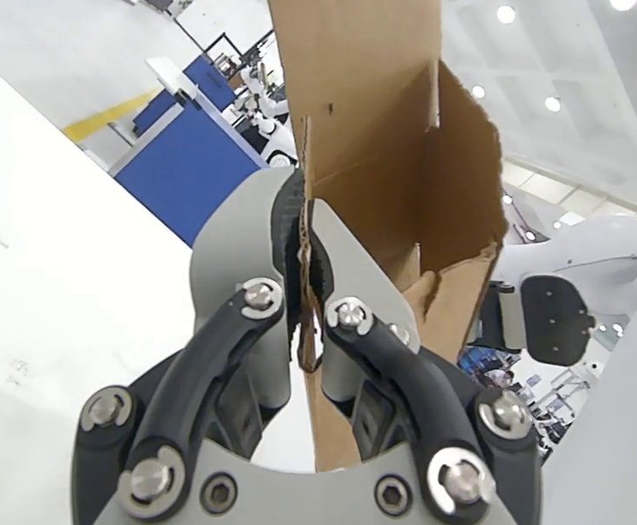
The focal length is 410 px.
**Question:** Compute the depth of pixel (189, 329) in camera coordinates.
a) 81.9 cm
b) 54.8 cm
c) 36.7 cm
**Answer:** b

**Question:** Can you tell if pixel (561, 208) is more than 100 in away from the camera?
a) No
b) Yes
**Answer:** b

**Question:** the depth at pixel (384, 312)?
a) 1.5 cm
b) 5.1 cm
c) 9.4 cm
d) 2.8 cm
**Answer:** c

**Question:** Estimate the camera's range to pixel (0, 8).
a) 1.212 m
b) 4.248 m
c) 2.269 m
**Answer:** c

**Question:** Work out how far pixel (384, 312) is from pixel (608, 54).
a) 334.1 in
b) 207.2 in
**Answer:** b

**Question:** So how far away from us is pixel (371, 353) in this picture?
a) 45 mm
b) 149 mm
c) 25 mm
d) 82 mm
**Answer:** d

